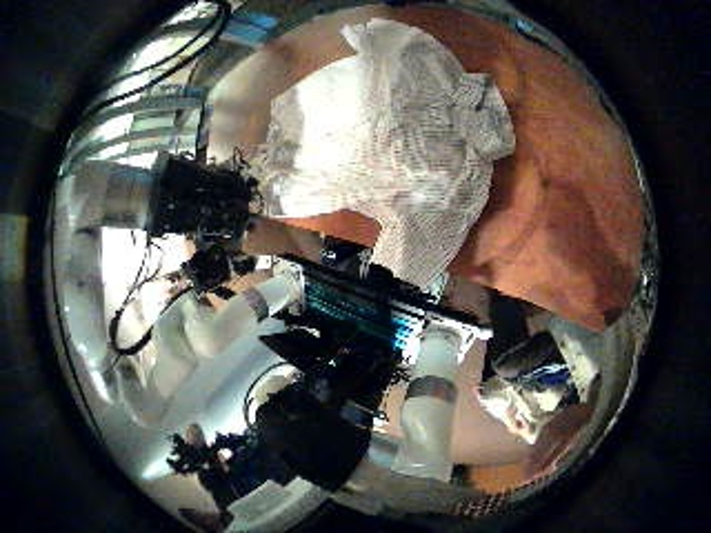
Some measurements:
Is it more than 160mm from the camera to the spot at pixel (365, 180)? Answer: Yep
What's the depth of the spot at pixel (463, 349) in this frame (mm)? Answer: 306
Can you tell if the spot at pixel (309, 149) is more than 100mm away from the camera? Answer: Yep
